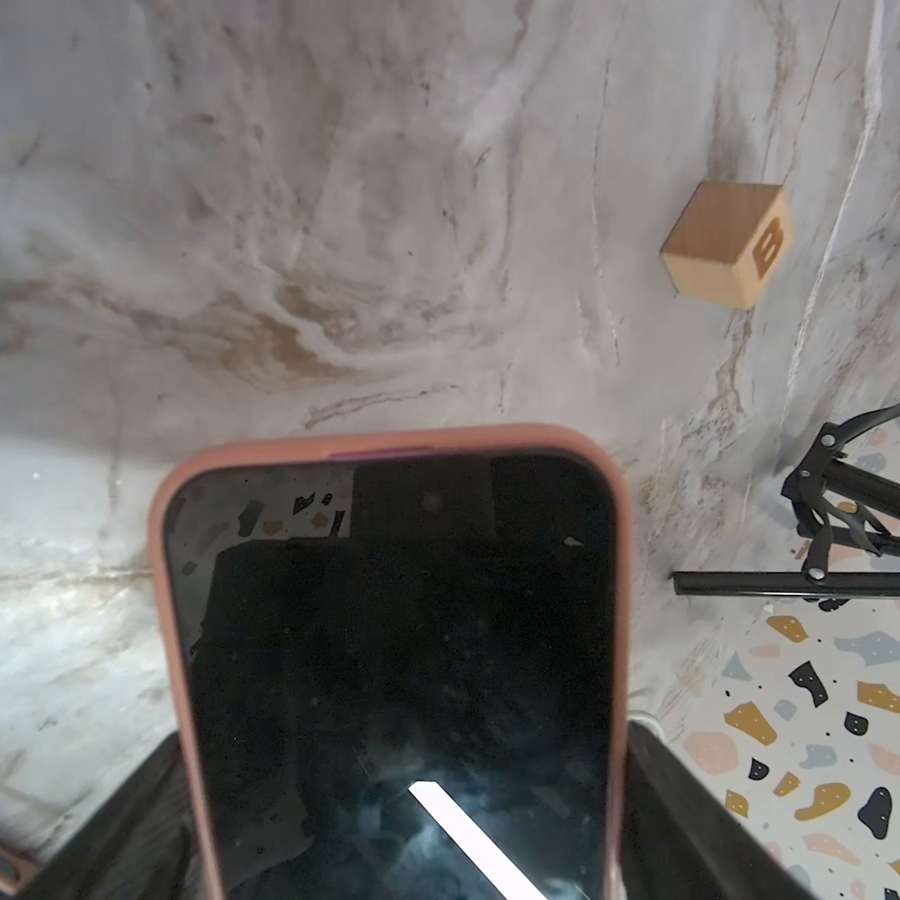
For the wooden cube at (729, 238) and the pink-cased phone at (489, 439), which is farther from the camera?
wooden cube
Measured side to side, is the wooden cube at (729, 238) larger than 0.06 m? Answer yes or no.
no
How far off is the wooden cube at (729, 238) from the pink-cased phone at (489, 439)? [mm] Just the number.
163
